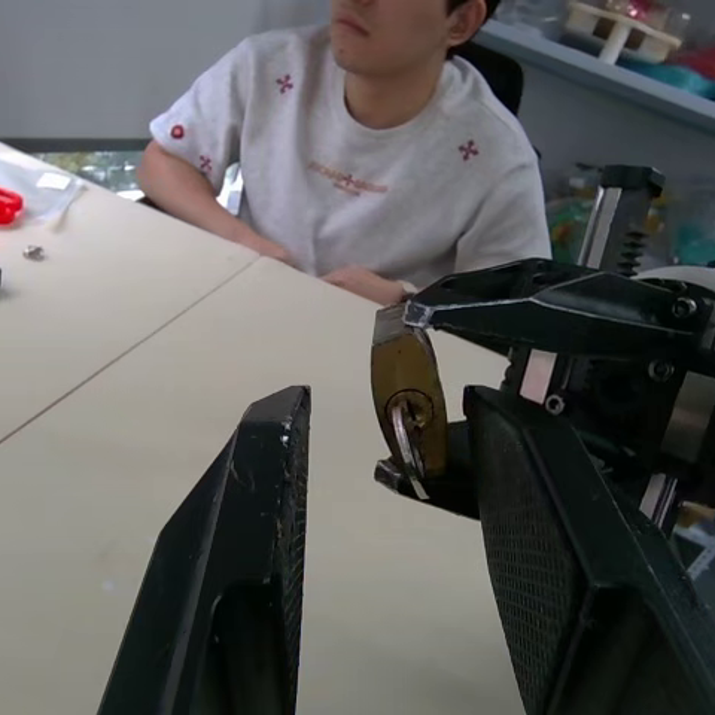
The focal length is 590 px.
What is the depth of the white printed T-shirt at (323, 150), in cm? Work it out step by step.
Real size ≈ 56.5 cm
Opposite edges: (153, 132), (538, 175)
Size in pixels = √((538 − 153)² + (175 − 132)²) = 387 px
Distance = focal length × real size / size in pixels = 590 × 56.5 / 387 = 86.1 cm
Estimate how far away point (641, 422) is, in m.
0.129
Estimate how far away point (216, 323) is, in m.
0.509
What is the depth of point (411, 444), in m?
0.105
